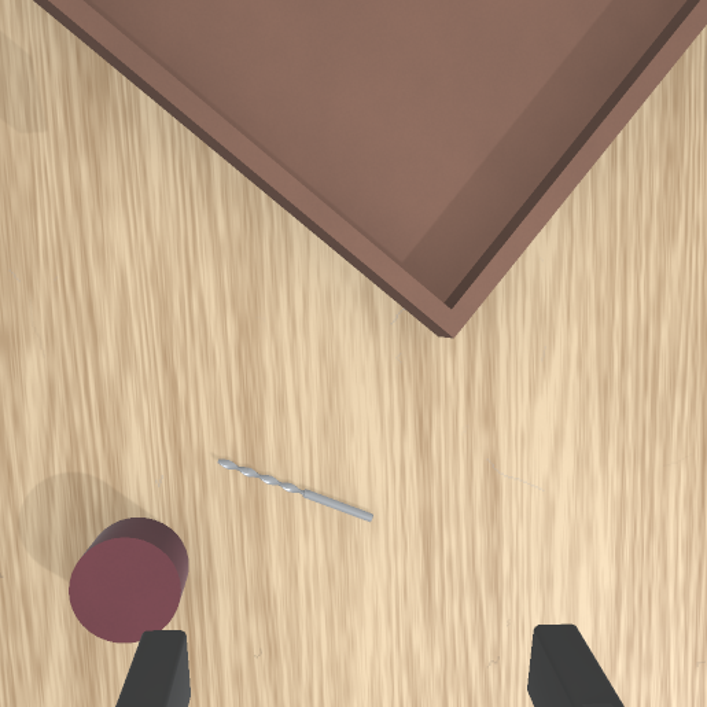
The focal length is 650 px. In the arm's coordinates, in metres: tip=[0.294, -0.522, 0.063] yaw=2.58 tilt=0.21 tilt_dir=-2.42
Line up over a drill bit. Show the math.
Drill bit: pixel (304, 493)
Where the gripper would land: (313, 485)
Gap right in the image ≈ -0.003 m
Gap up in the image ≈ -0.002 m
Image right, in the arm's axes = (cos(yaw), sin(yaw)) = (cos(2.58), sin(2.58)) = (-0.846, 0.533)
Image up, in the arm's axes = (-sin(yaw), cos(yaw)) = (-0.533, -0.846)
Move = gap right × image right + gap up × image up = -0.003 × (-0.846, 0.533) + (-0.002) × (-0.533, -0.846) = (0.004, 0.000) m
New position = tip + move = (0.294, -0.522) + (0.004, 0.000) = (0.298, -0.522) m
Length of the move = √(0.004² + 0.000²) = 0.004 m
Lined up before moving (within 0.02 m)? 0.004 < 0.02, so yes
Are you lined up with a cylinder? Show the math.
Cylinder: pixel (129, 580)
Where the gripper would land: (313, 485)
Gap right in the image ≈ -0.061 m
Gap up in the image ≈ -0.024 m
Image right, in the arm's axes = (cos(yaw), sin(yaw)) = (cos(2.58), sin(2.58)) = (-0.846, 0.533)
Image up, in the arm's axes = (-sin(yaw), cos(yaw)) = (-0.533, -0.846)
Move = gap right × image right + gap up × image up = -0.061 × (-0.846, 0.533) + (-0.024) × (-0.533, -0.846) = (0.064, -0.012) m
New position = tip + move = (0.294, -0.522) + (0.064, -0.012) = (0.358, -0.534) m
Length of the move = √(0.064² + (-0.012)²) = 0.065 m
Lined up (within 0.02 m)? 0.065 ≥ 0.02, so no
